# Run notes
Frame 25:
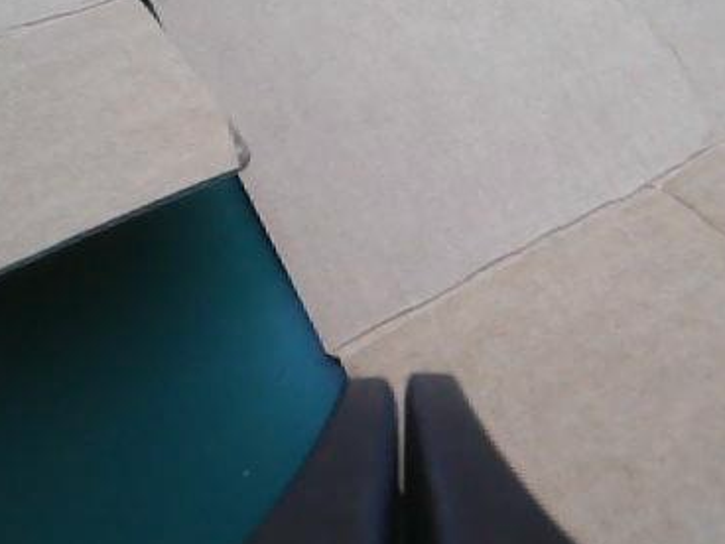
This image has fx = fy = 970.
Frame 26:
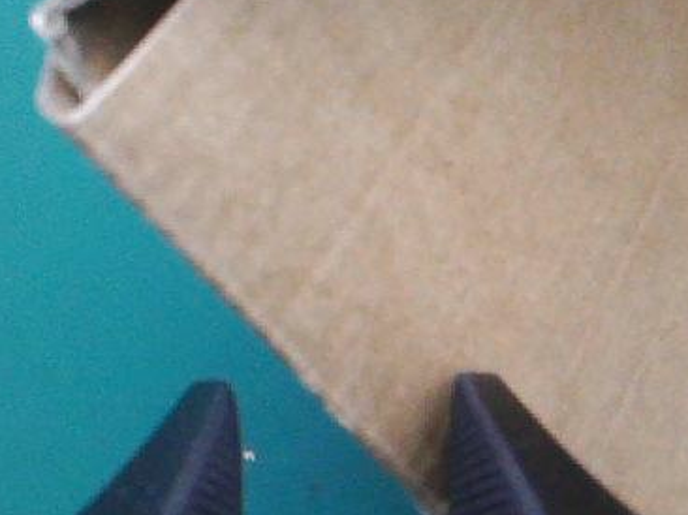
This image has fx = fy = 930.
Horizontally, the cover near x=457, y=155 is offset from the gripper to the right.
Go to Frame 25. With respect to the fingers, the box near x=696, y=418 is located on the right.
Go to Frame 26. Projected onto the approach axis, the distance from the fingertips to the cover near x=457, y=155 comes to 0.028 m.
